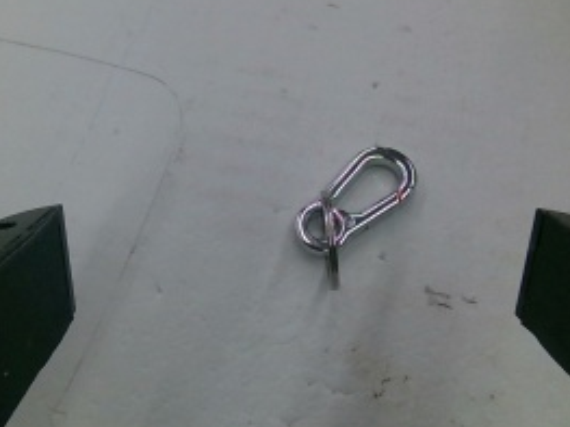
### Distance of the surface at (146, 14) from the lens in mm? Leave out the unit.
201

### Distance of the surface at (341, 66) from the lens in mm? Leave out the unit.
188

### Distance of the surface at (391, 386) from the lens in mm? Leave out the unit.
140

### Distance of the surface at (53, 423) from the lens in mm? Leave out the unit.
134

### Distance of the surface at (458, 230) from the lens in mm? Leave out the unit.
160

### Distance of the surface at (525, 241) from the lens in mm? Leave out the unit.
159

